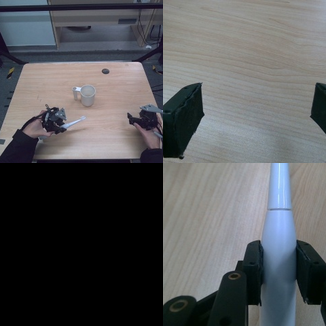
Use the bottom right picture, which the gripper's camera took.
Who is nearer to the camera, the white toothbrush at x=278, y=265 or point x=198, y=199?

The white toothbrush at x=278, y=265.

In this picture, how far from the camera is the table at x=186, y=214?

Roughly 16.2 cm.

Compute the depth of point x=249, y=316 in camera coordinates.

Roughly 13.0 cm.

Report the depth value at point x=168, y=260.

Roughly 15.9 cm.

how far away is the table at x=186, y=214 from the white toothbrush at x=278, y=265

Roughly 11.7 cm.

What depth does the camera see point x=255, y=315 at?

Roughly 13.1 cm.

Does point x=272, y=255 or point x=179, y=265 sit farther from the camera?

Point x=179, y=265.

